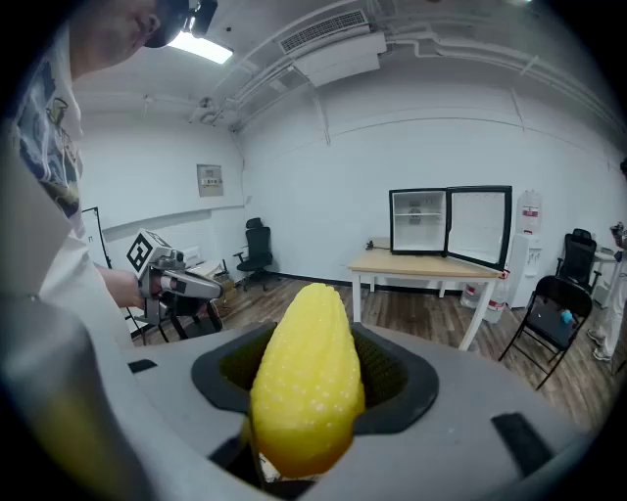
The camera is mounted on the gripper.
The distance from the camera to pixel x=369, y=141 comes out to 4.9 feet.
From the viewpoint of this photo, pixel x=265, y=168 is 7.4 feet away.
From the lens, pixel x=191, y=312 is about 0.7 feet away.
As the crow flies, pixel x=265, y=168 to pixel x=232, y=178 is 2.3 feet.
Looking through the camera, pixel x=232, y=178 is about 7.8 feet away.
Comparing pixel x=221, y=166 and pixel x=349, y=203, the more distant object is pixel x=221, y=166.
From the viewpoint of this photo, pixel x=261, y=302 is 6.4 feet away.
